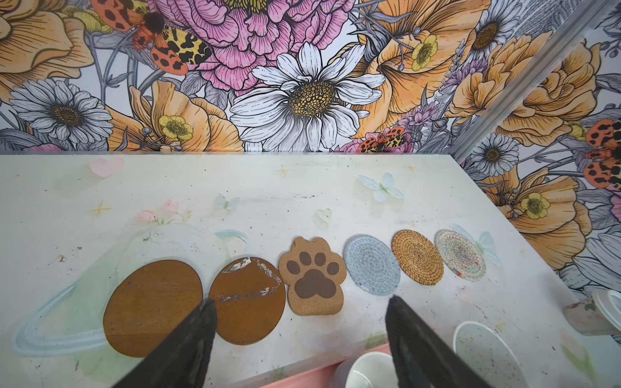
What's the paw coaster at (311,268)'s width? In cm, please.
11.1cm.
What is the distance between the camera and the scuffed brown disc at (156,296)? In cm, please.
29.2cm.
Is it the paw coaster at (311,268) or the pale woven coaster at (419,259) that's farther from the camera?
The pale woven coaster.
